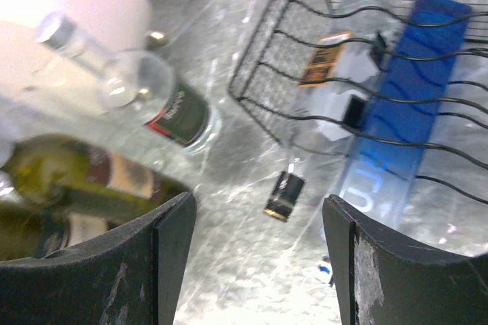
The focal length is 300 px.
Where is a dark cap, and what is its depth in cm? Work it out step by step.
Pixel: (286, 191)
Endpoints: (274, 217), (293, 175)
Size in the image = √((293 − 274)² + (217 − 175)²) = 46 px
True size ≈ 4.8 cm
Distance = focal length × true size / size in the image = 300 × 4.8 / 46 = 31.3 cm
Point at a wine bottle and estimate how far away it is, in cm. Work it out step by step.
Pixel: (70, 177)
Endpoints: (71, 211), (86, 142)
Size in the image = √((86 − 71)² + (211 − 142)²) = 71 px
True size ≈ 6.9 cm
Distance = focal length × true size / size in the image = 300 × 6.9 / 71 = 29.2 cm
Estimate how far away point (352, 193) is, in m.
0.279
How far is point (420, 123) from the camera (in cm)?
27.6
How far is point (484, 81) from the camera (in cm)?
32.8
